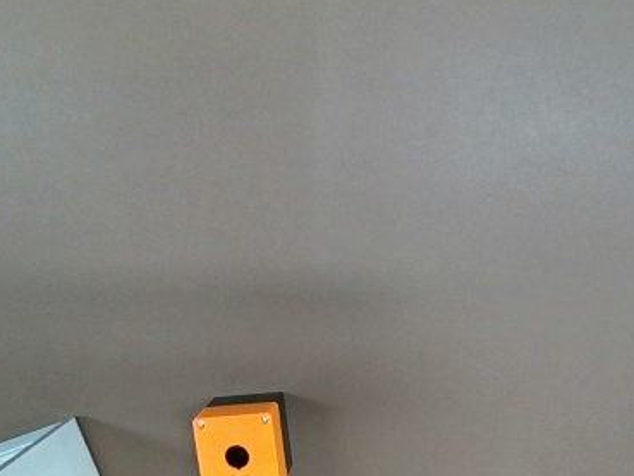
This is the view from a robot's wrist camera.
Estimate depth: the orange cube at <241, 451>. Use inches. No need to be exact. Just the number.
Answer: 24
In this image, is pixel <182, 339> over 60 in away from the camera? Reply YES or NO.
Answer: NO.
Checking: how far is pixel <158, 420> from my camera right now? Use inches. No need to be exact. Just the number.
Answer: 26
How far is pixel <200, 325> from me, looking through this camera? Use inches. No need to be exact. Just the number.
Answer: 26
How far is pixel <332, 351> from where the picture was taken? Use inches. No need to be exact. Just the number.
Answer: 25
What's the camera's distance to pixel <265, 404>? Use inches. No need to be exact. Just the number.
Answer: 24
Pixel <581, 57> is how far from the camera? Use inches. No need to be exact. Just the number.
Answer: 23
